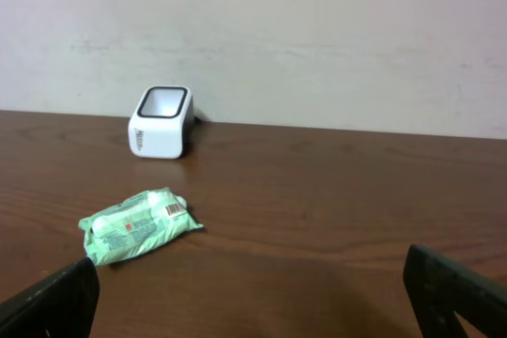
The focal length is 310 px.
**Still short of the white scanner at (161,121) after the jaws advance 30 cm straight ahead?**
Yes

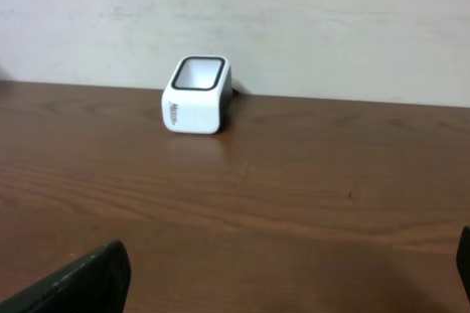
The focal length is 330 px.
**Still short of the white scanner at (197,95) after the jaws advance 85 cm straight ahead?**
No

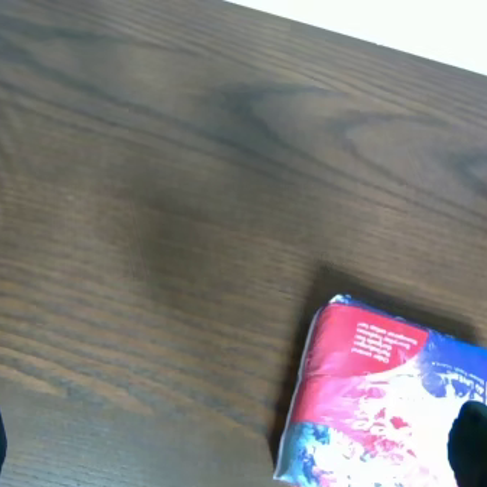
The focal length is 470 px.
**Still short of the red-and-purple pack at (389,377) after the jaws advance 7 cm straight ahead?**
Yes

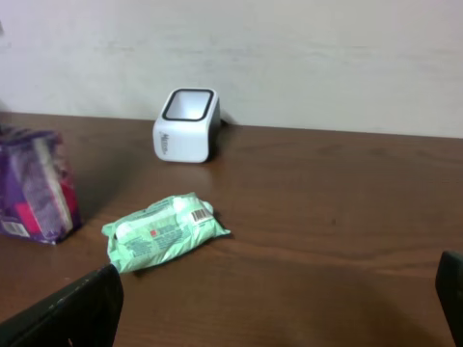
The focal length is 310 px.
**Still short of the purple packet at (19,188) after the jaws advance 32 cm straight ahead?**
No

